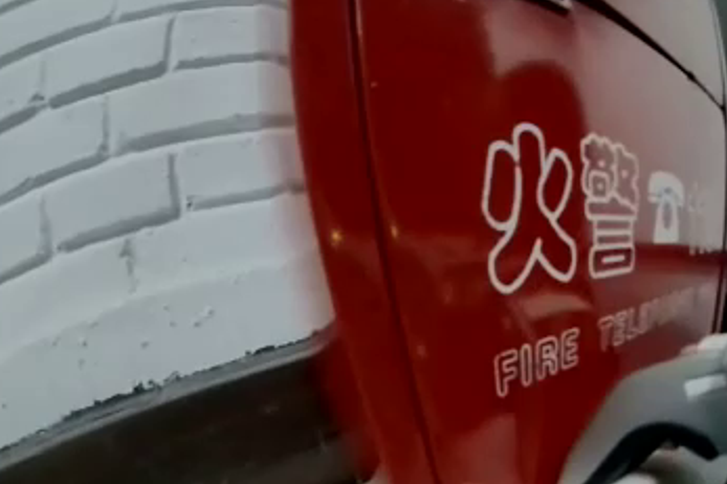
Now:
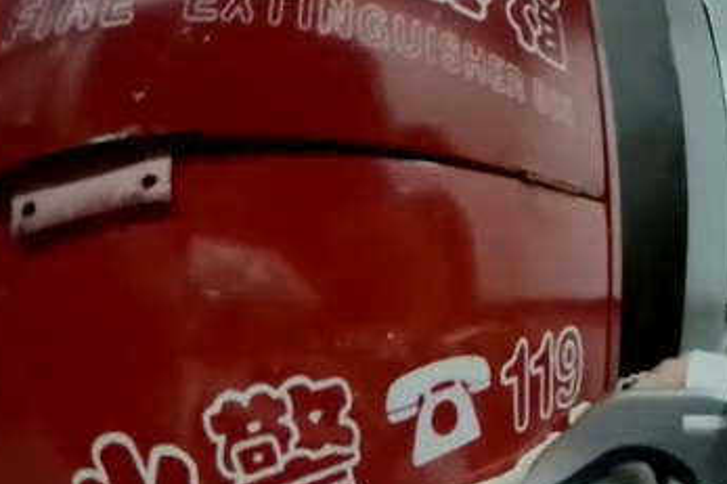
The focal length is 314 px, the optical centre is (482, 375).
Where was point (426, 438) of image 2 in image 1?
[662, 223]
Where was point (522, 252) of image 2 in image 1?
[696, 125]
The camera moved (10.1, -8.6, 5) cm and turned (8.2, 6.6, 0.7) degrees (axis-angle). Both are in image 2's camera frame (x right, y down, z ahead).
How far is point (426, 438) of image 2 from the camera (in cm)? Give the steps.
Match in image 1: (662, 223)
Lens distortion: too large to triangulate
Depth by eye ≈ 12.0 cm
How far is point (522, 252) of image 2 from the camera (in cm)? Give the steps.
Match in image 1: (696, 125)
Lens distortion: too large to triangulate
Depth by eye ≈ 13.9 cm
